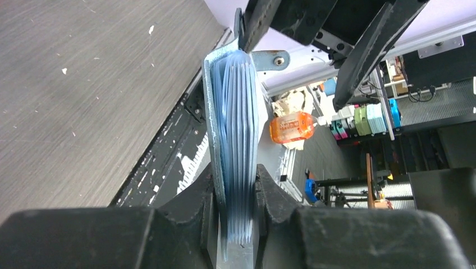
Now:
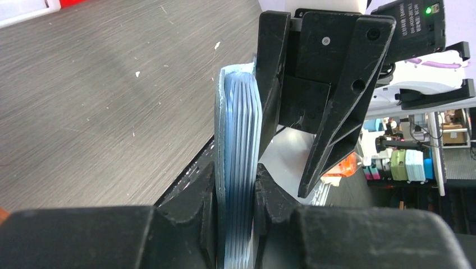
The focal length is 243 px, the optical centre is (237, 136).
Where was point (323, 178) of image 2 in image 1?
[286, 145]
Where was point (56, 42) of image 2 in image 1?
out of view
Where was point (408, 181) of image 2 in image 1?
[372, 134]
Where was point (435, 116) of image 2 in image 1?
[377, 68]
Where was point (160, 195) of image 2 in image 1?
[118, 189]
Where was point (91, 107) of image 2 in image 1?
[16, 113]
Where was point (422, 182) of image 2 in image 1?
[384, 132]
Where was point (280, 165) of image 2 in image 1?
hidden
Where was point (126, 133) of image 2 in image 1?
[64, 134]
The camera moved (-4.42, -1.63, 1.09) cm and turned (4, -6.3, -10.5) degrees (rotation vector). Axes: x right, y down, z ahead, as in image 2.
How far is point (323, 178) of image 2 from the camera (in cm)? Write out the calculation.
Same point in image 1: (286, 145)
Lens distortion: small
With the camera's turn undone = (286, 145) rotated by (-4, 6.3, 10.5) degrees = (311, 174)
Shift in x = 311 - 323 = -12 px
Pixels from centre = 311 - 237 = 74 px
Depth = (focal length * move right - pixels from centre * move ahead) / shift = (243 * (-4.42) - 74 * 1.09) / (-12) = (-1074.06 - 80.66) / (-12) = -1154.72 / (-12) = 96.2 cm
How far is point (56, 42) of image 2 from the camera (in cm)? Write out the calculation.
Same point in image 1: out of view, so can't triangulate
Depth by eye: about 33.1 cm
